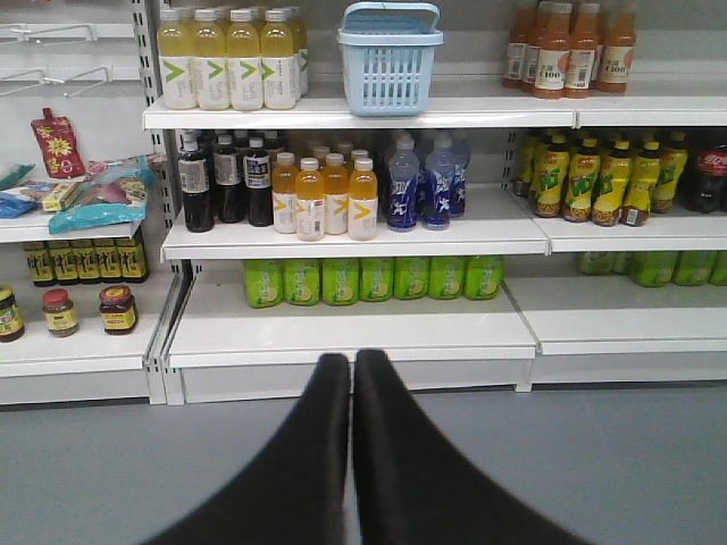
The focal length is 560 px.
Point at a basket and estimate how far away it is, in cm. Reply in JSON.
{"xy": [390, 66], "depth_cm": 107.0}
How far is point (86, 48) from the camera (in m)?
1.363
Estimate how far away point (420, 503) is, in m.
0.066
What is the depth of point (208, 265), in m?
1.655
